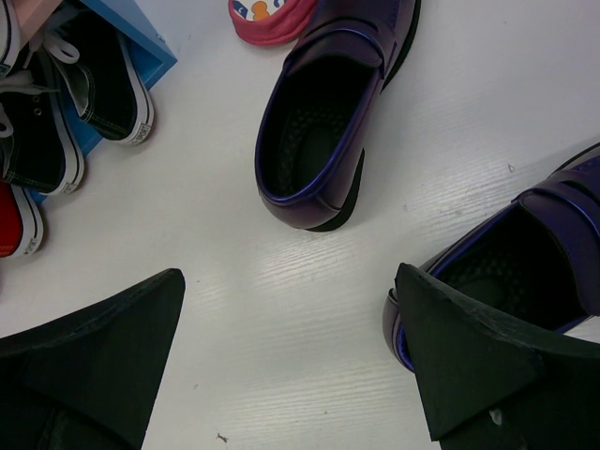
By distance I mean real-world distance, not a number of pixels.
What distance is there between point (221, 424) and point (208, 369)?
0.181 feet

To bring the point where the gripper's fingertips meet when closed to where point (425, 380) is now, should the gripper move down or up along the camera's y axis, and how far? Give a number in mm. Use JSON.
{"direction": "down", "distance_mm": 29}

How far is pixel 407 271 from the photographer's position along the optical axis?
0.138m

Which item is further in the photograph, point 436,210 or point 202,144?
point 202,144

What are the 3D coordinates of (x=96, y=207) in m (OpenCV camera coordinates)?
(-0.250, -0.024, 0.447)

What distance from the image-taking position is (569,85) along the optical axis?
0.299 m

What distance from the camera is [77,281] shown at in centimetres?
44.8

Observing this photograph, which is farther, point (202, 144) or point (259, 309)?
point (202, 144)

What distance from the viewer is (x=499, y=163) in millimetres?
311

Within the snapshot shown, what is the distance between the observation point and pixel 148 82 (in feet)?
1.397

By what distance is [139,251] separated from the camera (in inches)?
16.61

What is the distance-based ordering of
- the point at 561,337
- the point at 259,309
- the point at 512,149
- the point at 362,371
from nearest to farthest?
the point at 561,337 → the point at 512,149 → the point at 362,371 → the point at 259,309

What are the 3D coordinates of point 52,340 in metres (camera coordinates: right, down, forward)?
(-0.053, 0.024, 0.077)

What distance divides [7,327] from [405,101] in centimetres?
55.7

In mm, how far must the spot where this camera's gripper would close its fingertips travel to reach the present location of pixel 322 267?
206

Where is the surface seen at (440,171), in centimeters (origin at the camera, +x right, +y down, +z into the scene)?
(12.2, -5.0, 32.6)

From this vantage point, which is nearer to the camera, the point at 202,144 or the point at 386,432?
the point at 386,432

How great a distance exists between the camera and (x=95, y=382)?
0.086 meters

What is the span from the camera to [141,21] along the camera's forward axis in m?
0.403

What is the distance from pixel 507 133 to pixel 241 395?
346mm

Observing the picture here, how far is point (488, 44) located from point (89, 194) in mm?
461

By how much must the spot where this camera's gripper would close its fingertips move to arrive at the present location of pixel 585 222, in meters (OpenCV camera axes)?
(0.171, -0.022, 0.065)

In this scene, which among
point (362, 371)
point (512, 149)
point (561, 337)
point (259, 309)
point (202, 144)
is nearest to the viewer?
point (561, 337)

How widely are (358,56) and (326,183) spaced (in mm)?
91

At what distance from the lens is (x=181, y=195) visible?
0.410 meters

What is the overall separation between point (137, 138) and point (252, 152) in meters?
0.133

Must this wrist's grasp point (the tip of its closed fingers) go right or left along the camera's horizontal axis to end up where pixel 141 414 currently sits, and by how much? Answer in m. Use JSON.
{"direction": "left", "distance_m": 0.043}
